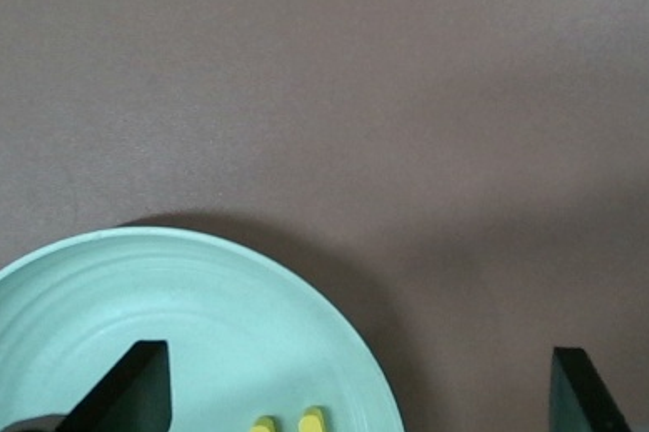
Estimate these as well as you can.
What's the horizontal offset of the mint-green plate @ (261, 347) from the tool tip in this view? Answer: Left by 1.9 inches.
Advance the TCP 7 inches along its approach direction: would it remain short of the mint-green plate @ (261, 347)? Answer: No.
